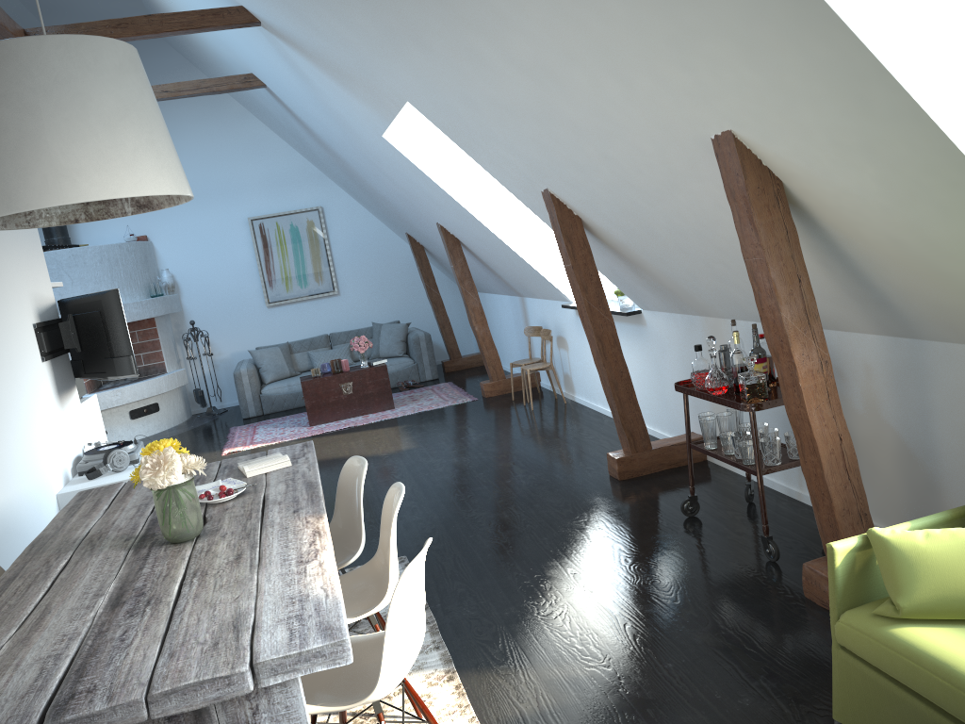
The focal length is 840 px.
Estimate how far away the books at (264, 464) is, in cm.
385.1
